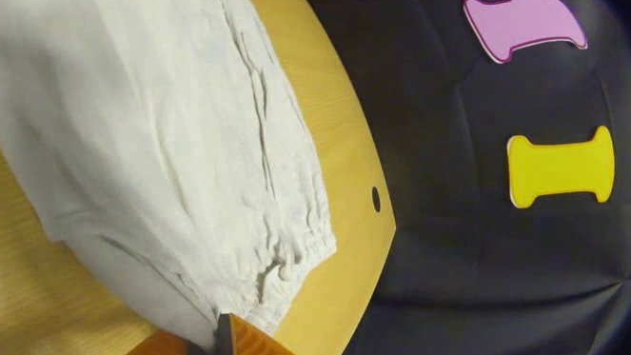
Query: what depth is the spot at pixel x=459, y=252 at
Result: 777 millimeters
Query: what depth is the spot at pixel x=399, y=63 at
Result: 653 millimeters
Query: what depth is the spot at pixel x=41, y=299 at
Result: 98 millimeters
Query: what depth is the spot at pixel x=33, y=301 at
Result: 94 millimeters
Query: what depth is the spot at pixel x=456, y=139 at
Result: 662 millimeters
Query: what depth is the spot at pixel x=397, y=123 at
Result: 727 millimeters
